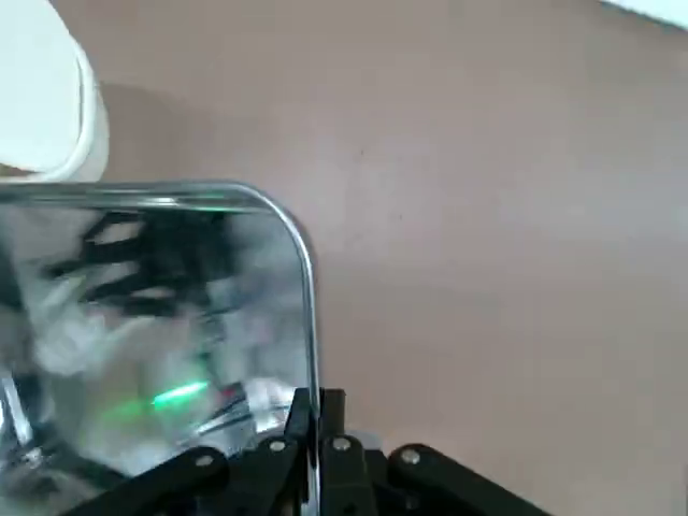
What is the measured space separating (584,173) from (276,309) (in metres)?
0.732

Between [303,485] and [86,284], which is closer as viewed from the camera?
[303,485]

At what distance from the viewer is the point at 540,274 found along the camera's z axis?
0.675 m

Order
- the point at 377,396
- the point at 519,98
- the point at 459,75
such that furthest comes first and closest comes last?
the point at 519,98
the point at 459,75
the point at 377,396

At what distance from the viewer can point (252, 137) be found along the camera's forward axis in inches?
19.31

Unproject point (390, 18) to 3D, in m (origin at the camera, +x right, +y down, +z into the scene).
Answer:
(0.061, -0.326, 0.559)

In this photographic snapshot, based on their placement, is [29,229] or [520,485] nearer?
[29,229]

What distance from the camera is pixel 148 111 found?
1.465 feet

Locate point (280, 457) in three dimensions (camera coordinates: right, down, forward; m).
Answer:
(-0.016, 0.049, 0.103)

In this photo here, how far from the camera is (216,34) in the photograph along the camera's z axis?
47.2cm

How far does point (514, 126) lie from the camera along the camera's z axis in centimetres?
64.9

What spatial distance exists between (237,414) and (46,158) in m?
0.274

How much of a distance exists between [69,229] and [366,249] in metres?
0.416

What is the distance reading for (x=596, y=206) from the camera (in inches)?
28.56

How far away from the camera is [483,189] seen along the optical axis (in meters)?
0.627

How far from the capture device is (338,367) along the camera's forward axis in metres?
0.534

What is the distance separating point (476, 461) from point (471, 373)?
5.43 inches
